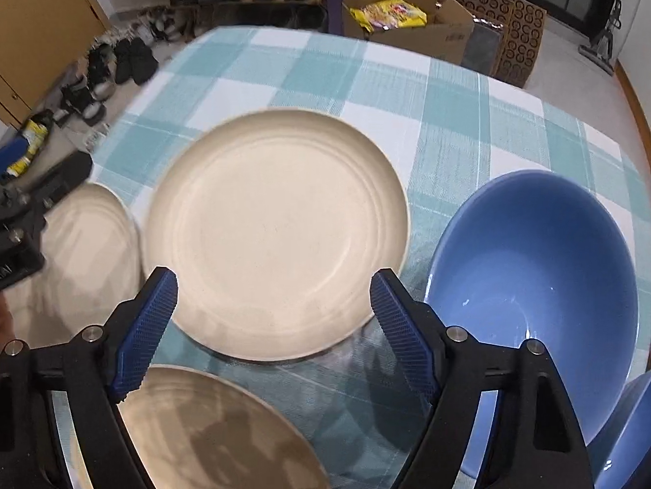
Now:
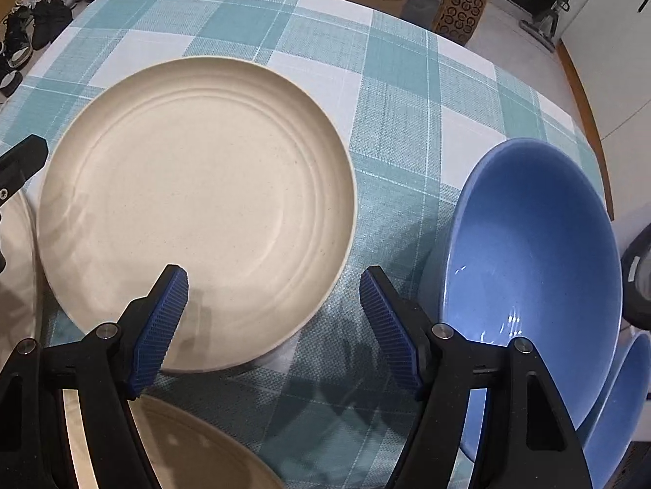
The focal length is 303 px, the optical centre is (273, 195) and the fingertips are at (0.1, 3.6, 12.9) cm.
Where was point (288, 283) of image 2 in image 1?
[350, 297]
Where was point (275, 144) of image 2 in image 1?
[346, 184]
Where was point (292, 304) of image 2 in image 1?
[351, 314]
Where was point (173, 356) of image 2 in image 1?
[249, 348]
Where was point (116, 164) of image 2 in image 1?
[214, 195]
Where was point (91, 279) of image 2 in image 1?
[188, 288]
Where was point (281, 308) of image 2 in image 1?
[342, 316]
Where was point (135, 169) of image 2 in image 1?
[230, 201]
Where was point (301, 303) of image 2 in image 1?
[358, 313]
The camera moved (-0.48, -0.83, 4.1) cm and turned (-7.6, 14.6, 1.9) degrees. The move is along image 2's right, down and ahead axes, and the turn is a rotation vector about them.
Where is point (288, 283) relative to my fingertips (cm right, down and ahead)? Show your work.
Same point in image 1: (350, 297)
Lens distortion: too large to triangulate
Depth ≈ 16.6 cm
Right of the camera ≈ 0.9 cm
Down from the camera ≈ 5.0 cm
Offset = (right, down, depth) − fingertips = (0.9, 5.0, 16.6) − (0.1, 3.6, 12.9) = (0.8, 1.4, 3.7) cm
Is that point where the fingertips would close? no
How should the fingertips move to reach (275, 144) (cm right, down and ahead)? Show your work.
Same point in image 1: (346, 184)
Lens distortion: small
Without the rotation = (346, 184) rotated by (7.6, -14.6, -1.9) degrees = (267, 143)
Shift in x = 267 − 275 = -8 px, too small to triangulate
Depth ≈ 19.2 cm
Right of the camera = (x − centre x) × depth ÷ focal length = (275 − 273) × 19.2 ÷ 303 = 0.1 cm
Down from the camera = (y − centre y) × depth ÷ focal length = (144 − 195) × 19.2 ÷ 303 = -3.2 cm
Offset = (right, down, depth) − fingertips = (0.1, -3.2, 19.2) − (0.1, 3.6, 12.9) = (0.0, -6.8, 6.3) cm
Is that point where the fingertips would close? no
